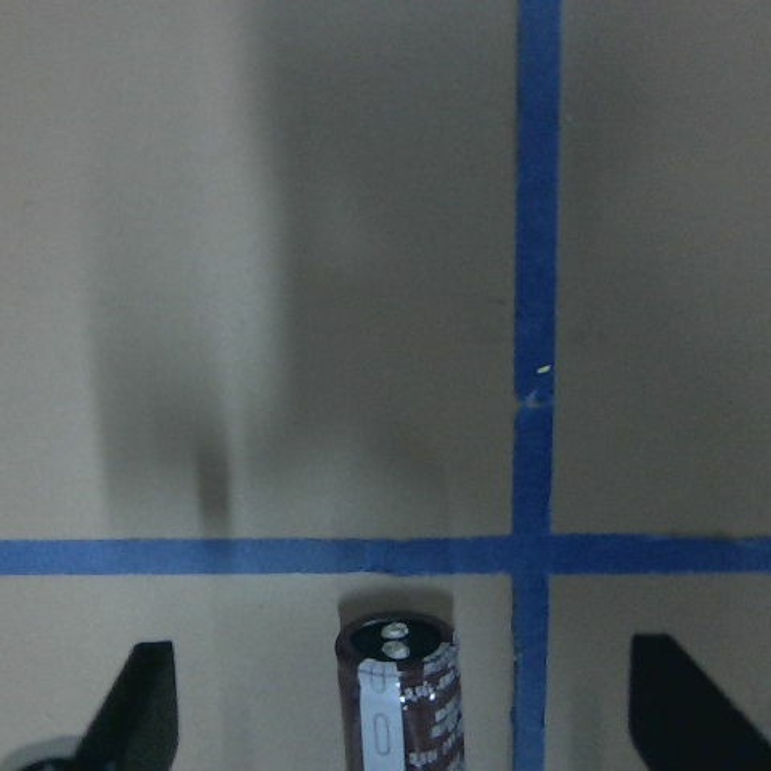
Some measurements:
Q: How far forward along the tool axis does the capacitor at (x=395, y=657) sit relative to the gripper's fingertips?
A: Looks like 2.0cm.
